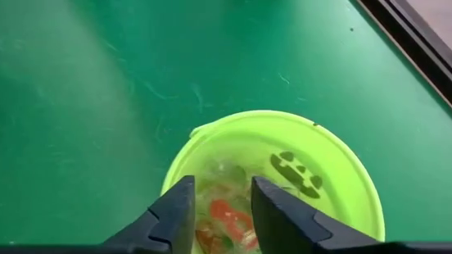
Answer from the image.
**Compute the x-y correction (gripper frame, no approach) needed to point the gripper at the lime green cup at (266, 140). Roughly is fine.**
right: 4 centimeters, down: 2 centimeters

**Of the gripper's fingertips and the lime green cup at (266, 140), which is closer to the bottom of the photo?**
the gripper's fingertips

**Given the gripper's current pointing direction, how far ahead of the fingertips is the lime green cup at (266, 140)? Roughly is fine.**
13 centimeters

